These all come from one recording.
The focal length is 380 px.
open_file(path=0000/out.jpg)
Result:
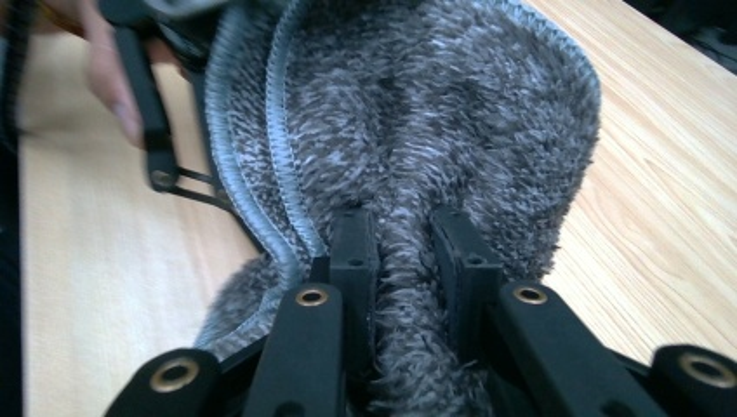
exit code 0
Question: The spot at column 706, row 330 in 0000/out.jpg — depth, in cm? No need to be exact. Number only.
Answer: 22

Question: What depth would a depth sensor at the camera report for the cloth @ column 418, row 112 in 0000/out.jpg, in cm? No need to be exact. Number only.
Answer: 12

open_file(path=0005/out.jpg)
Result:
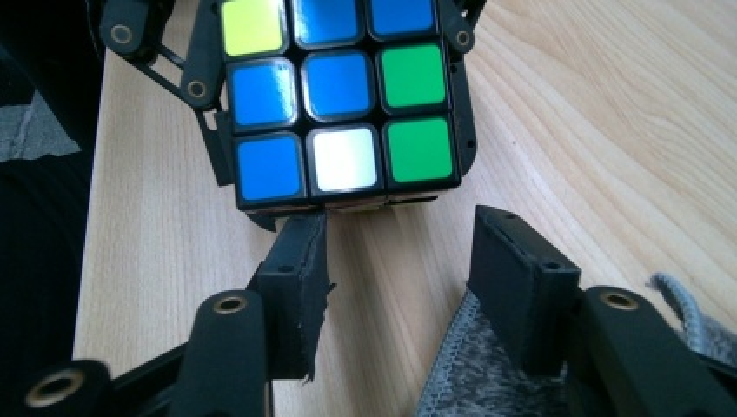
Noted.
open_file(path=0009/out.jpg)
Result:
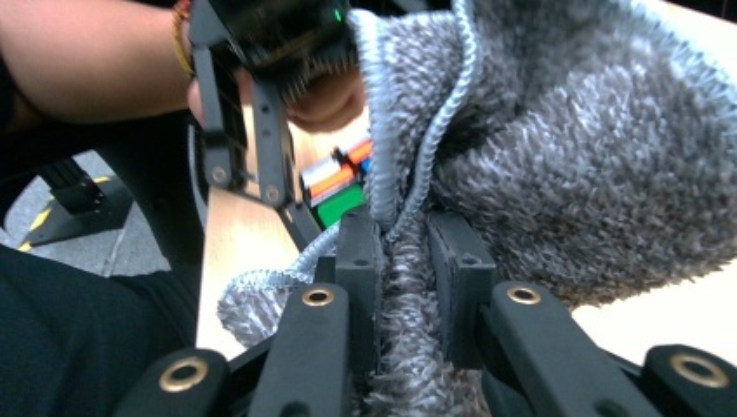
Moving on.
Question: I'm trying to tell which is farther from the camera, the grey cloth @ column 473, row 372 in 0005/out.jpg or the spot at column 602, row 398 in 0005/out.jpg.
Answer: grey cloth @ column 473, row 372 in 0005/out.jpg

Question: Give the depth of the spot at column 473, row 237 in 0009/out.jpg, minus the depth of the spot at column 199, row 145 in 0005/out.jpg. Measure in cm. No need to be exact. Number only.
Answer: -10

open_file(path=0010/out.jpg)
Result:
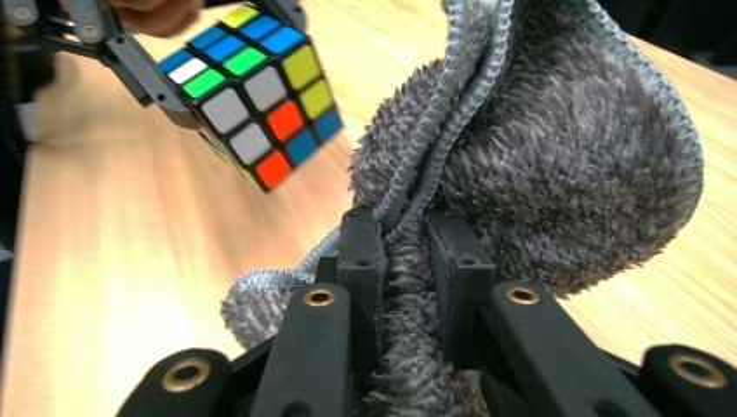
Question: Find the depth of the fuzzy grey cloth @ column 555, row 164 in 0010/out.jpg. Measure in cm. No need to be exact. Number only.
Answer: 9

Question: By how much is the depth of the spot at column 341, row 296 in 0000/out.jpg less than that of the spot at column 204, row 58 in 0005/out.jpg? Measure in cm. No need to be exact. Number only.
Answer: 5

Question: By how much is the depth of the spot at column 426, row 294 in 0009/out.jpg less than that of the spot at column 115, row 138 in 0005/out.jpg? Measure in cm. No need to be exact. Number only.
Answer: 10

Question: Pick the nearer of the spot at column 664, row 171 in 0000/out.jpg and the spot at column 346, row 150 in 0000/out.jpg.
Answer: spot at column 346, row 150 in 0000/out.jpg

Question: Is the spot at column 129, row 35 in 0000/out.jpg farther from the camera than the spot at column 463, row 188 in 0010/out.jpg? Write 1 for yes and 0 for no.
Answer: 1

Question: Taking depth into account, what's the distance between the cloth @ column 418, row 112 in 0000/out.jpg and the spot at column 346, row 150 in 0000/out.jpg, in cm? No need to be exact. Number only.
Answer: 3

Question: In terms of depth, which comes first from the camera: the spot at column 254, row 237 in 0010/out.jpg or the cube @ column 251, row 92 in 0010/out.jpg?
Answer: cube @ column 251, row 92 in 0010/out.jpg

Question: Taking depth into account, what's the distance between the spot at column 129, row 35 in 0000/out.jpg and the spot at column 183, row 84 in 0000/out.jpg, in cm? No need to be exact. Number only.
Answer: 20

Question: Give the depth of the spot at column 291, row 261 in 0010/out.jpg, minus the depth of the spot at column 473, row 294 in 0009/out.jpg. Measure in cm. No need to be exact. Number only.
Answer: 15

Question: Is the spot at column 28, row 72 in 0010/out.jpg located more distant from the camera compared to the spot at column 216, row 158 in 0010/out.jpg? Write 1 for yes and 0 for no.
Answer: 1

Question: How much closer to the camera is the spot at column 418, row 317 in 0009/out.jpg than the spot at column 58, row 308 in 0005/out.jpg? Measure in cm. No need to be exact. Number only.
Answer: 10

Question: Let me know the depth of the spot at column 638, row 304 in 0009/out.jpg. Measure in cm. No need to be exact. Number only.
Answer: 20

